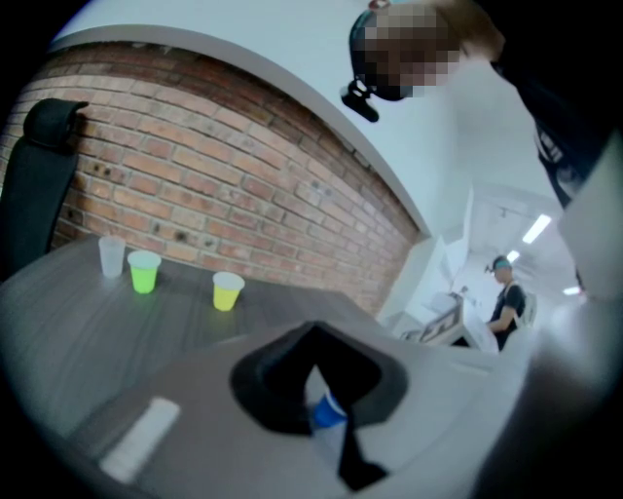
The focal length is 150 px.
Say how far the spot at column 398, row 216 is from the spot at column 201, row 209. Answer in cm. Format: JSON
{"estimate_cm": 107.0}
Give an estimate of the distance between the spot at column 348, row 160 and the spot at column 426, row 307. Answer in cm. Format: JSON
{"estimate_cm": 225.5}
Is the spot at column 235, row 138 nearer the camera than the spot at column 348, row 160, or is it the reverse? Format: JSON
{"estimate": "spot at column 235, row 138"}
